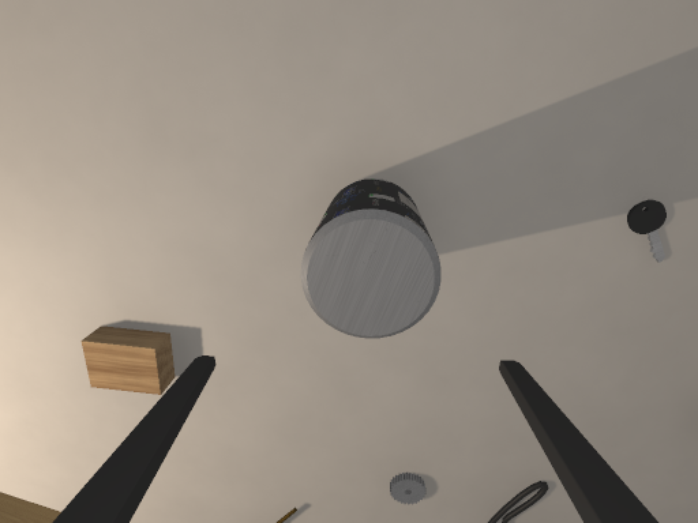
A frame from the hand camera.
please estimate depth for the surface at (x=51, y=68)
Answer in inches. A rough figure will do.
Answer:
About 11 inches from the camera.
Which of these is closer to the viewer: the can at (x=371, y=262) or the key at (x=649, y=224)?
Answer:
Closer: the can
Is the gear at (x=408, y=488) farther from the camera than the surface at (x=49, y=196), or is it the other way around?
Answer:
The gear at (x=408, y=488), it's more distant.
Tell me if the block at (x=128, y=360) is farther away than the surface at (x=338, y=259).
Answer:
yep
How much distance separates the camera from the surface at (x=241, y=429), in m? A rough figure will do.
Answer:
The camera is 0.38 meters from the surface at (x=241, y=429).
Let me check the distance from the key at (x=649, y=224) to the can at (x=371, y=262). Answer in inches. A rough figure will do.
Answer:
Close to 9 inches.
